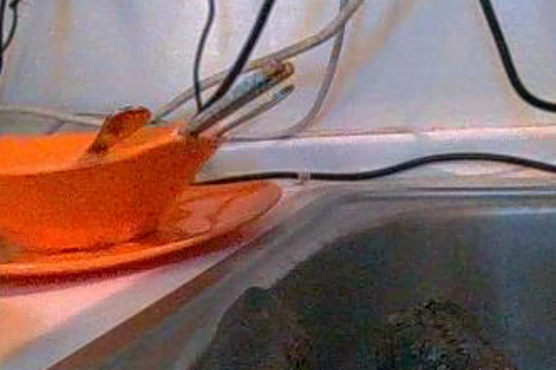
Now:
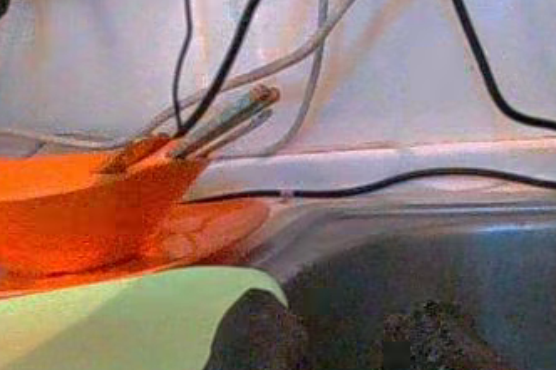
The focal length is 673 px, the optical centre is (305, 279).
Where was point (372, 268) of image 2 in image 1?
[389, 248]
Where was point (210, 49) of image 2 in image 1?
[232, 31]
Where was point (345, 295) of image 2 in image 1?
[363, 273]
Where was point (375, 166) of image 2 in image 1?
[392, 150]
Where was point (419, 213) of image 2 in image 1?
[436, 195]
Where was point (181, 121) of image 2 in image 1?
[201, 102]
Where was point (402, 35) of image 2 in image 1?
[422, 21]
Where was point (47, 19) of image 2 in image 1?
out of view
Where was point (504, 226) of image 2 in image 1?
[520, 210]
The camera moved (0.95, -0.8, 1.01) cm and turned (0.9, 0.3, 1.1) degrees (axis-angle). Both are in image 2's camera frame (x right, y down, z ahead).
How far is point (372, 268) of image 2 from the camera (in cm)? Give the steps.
Match in image 1: (389, 248)
Lens distortion: small
Without the rotation = (389, 248) rotated by (-0.9, -0.3, -1.1) degrees = (385, 257)
Parallax in x = 385 - 372 = 13 px
Pixels from centre = 385 - 305 = 80 px
Depth = (focal length * move right - pixels from centre * move ahead) / parallax = (673 * 0.95 - 80 * 1.01) / 13 = (639.35 - 80.8) / 13 = 558.55 / 13 = 43.0 cm
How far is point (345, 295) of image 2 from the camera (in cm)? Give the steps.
Match in image 1: (363, 273)
Lens distortion: small
Without the rotation = (363, 273) rotated by (-0.9, -0.3, -1.1) degrees = (359, 282)
Parallax in x = 359 - 345 = 14 px
Pixels from centre = 359 - 305 = 54 px
Depth = (focal length * move right - pixels from centre * move ahead) / parallax = (673 * 0.95 - 54 * 1.01) / 14 = (639.35 - 54.54) / 14 = 584.81 / 14 = 41.8 cm
